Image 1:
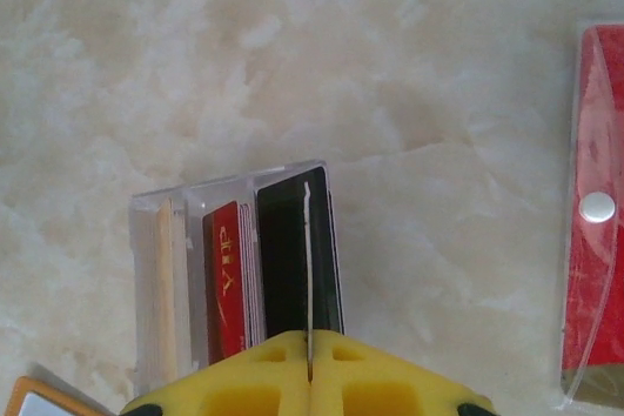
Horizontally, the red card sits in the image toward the right.
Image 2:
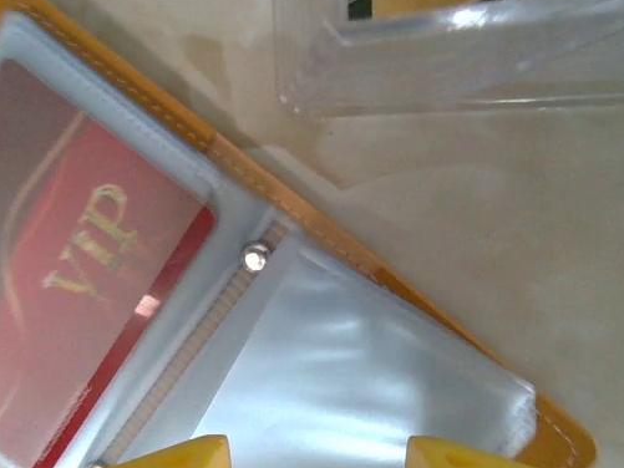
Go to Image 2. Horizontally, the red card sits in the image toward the left.
